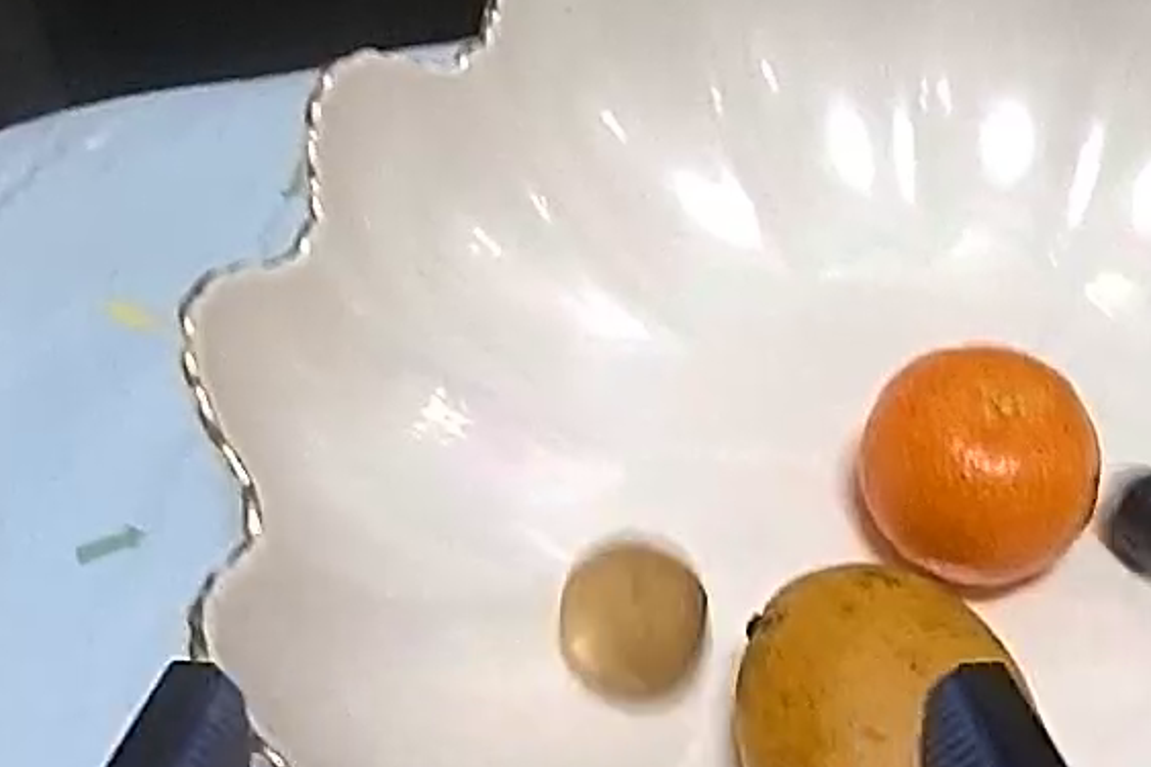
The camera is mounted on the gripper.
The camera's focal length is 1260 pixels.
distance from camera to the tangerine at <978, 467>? 8.4 in
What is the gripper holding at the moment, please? Nothing that can be seen
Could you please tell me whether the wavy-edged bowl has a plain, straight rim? The bowl's rim is actually scalloped, with a twisted, rope-like metallic trim.
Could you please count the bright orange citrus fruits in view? There is one bright orange citrus fruit in view.
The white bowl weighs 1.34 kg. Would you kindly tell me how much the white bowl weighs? The white bowl weighs 1.34 kg.
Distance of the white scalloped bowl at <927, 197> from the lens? 11.4 in
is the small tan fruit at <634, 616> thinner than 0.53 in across No
